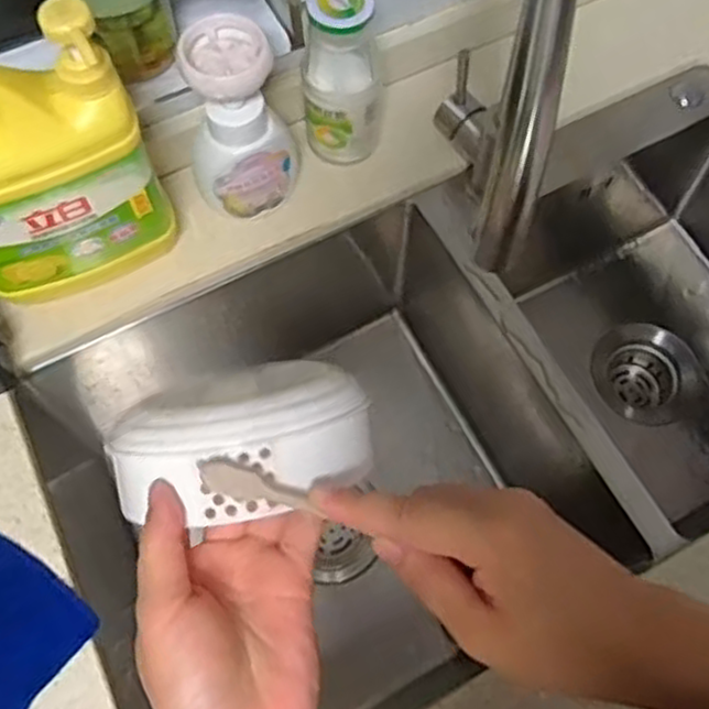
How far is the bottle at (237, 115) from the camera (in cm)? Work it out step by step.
Edges: (205, 16), (258, 216)
Actual size ≈ 16.1 cm
Apparent size = √((258 − 205)² + (216 − 16)²) = 207 px
Focal length ≈ 800 px
Depth = focal length × actual size / apparent size = 800 × 16.1 / 207 = 62.2 cm
